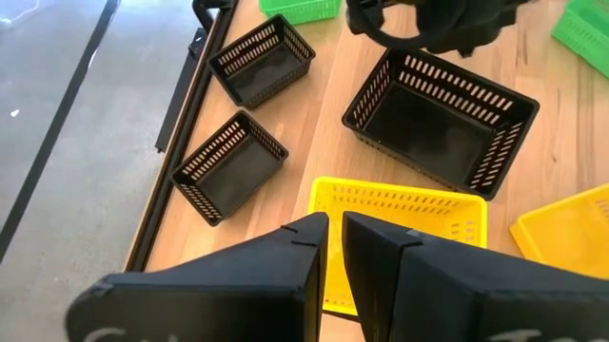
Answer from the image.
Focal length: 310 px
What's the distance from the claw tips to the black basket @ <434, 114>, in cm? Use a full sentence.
Measured at the fingertips, my distance to the black basket @ <434, 114> is 29.8 cm.
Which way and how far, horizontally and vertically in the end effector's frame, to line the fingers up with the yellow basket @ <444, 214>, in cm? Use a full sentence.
Aligning the claw with the yellow basket @ <444, 214> in the tool frame takes 12.5 cm to the right and 8.5 cm down.
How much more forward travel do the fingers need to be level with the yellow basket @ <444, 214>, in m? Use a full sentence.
The approach-axis offset between the TCP and the yellow basket @ <444, 214> is 0.176 m.
